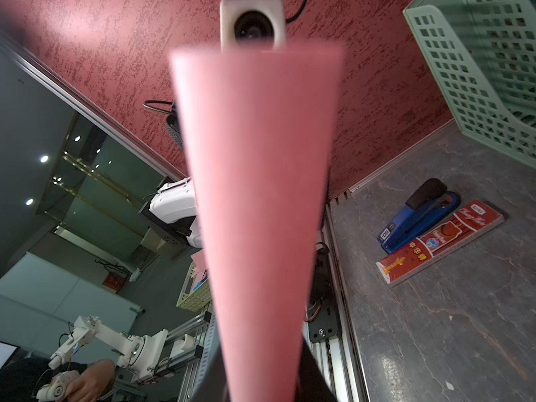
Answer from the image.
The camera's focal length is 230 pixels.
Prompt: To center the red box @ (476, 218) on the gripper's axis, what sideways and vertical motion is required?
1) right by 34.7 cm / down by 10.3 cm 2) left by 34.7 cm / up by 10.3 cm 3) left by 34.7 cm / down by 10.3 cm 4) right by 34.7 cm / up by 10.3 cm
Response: 1)

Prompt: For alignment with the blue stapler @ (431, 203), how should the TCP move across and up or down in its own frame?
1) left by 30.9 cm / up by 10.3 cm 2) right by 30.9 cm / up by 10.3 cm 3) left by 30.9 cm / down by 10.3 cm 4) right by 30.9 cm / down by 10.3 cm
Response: 4)

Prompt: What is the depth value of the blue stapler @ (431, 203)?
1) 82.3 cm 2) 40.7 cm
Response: 2)

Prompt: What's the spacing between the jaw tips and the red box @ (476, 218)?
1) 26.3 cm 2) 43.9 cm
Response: 2)

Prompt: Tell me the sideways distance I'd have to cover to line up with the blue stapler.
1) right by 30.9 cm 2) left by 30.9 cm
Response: 1)

